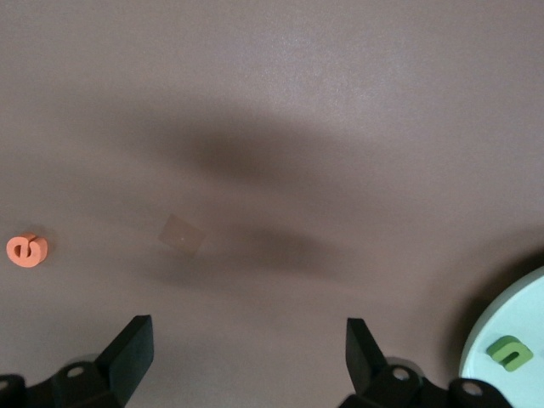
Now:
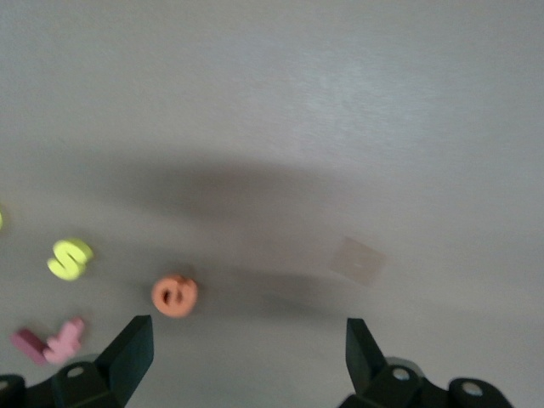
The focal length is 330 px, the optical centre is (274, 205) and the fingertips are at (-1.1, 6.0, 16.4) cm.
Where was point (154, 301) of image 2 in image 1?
[8, 253]
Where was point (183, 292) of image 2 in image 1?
[32, 248]
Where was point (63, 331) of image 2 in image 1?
out of view
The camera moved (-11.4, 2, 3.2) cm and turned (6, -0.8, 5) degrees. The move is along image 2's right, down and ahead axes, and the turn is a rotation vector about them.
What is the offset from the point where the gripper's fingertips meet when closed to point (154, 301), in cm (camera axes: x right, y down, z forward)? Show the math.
In image 1: (8, 253)
Lens distortion: small
Corrected for the turn = (8, 253) rotated by (-6, 0.8, -5) degrees = (16, 312)
Disparity in x = 16 - 154 = -138 px
Pixels from centre = 16 - 274 = -258 px
Depth = (focal length * move right - pixels from centre * move ahead) / disparity = (330 * (-11.4) - (-258) * 3.2) / (-138) = (-3762 - (-825.6)) / (-138) = -2936.4 / (-138) = 21.3 cm
Right of the camera = (x - centre x) * depth / focal length = (154 - 274) * 21.3 / 330 = -7.7 cm
Down from the camera = (y - centre y) * depth / focal length = (301 - 205) * 21.3 / 330 = 6.2 cm
Offset = (right, down, depth) - fingertips = (-7.7, 6.2, 21.3) - (-1.1, 6.0, 16.4) = (-6.6, 0.2, 4.9) cm
Between the fingers? no
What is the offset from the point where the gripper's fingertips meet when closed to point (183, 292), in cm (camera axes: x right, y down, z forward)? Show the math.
In image 1: (32, 248)
Lens distortion: small
Corrected for the turn = (32, 248) rotated by (-6, 0.8, -5) degrees = (40, 304)
Disparity in x = 40 - 183 = -143 px
Pixels from centre = 40 - 274 = -234 px
Depth = (focal length * move right - pixels from centre * move ahead) / disparity = (330 * (-11.4) - (-234) * 3.2) / (-143) = (-3762 - (-748.8)) / (-143) = -3013.2 / (-143) = 21.1 cm
Right of the camera = (x - centre x) * depth / focal length = (183 - 274) * 21.1 / 330 = -5.8 cm
Down from the camera = (y - centre y) * depth / focal length = (292 - 205) * 21.1 / 330 = 5.6 cm
Offset = (right, down, depth) - fingertips = (-5.8, 5.6, 21.1) - (-1.1, 6.0, 16.4) = (-4.7, -0.4, 4.7) cm
Between the fingers? no
